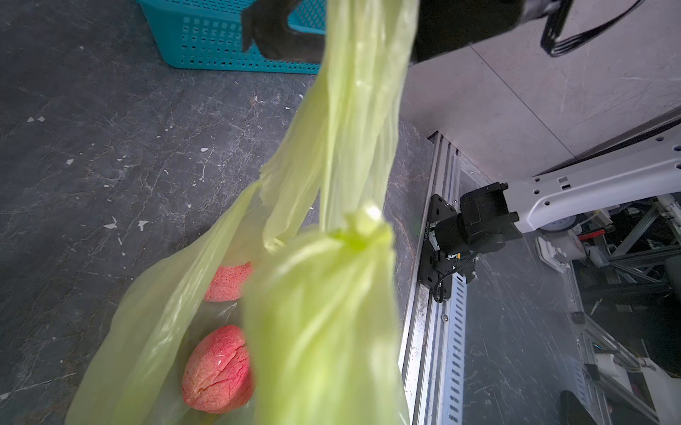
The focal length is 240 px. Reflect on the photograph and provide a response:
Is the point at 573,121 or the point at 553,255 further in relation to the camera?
the point at 553,255

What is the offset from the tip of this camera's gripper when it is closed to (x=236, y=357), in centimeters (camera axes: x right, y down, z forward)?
(-8.9, 7.4, 11.0)

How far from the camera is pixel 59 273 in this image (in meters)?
0.207

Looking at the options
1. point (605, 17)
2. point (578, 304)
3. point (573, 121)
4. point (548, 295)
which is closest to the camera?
point (605, 17)

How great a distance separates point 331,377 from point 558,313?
31.34 inches

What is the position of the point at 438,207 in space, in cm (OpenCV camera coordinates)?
(21.1, 0.7, 50.9)

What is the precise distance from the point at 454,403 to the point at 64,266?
19.44 inches

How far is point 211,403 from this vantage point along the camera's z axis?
189mm

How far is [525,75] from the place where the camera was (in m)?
0.508

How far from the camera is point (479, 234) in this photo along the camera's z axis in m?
0.363

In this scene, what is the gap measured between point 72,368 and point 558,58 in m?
0.809

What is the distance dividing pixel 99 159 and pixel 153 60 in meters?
0.161

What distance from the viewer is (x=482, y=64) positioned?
522 millimetres

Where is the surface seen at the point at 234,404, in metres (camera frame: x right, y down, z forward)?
(-0.088, 0.159, 0.200)

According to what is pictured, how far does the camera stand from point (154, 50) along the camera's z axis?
33.6 centimetres

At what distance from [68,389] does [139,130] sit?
24.2 cm

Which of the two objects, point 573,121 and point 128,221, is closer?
point 128,221

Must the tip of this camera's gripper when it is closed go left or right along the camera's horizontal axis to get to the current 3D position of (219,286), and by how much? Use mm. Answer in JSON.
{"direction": "left", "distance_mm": 122}

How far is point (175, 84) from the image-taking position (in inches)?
13.04

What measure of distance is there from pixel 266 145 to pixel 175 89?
0.449ft

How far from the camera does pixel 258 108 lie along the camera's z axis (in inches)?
15.27

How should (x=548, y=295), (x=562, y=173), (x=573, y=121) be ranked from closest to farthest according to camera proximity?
(x=562, y=173) < (x=573, y=121) < (x=548, y=295)

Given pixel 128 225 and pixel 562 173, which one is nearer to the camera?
pixel 128 225

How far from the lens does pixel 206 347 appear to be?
0.200m

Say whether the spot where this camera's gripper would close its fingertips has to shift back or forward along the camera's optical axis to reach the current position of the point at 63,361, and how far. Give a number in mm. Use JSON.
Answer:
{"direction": "forward", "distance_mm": 94}

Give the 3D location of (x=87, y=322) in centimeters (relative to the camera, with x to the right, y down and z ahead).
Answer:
(-21.7, 9.6, 20.4)

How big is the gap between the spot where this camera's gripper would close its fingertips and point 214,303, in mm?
213
